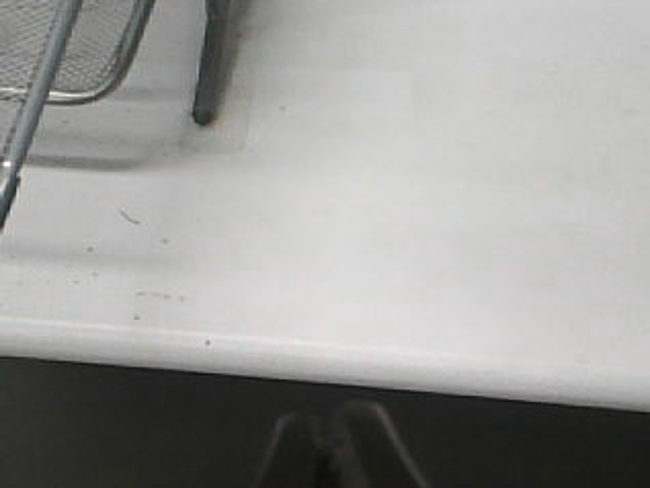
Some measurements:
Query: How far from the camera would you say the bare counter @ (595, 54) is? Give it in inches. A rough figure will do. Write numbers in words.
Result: Nineteen inches
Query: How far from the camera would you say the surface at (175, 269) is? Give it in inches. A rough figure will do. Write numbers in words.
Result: Seventeen inches
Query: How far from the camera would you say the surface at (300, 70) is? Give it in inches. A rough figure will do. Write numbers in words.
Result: Nineteen inches
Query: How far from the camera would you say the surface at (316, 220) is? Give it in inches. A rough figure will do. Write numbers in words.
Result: Seventeen inches
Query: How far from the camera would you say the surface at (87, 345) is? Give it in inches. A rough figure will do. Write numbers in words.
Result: Sixteen inches
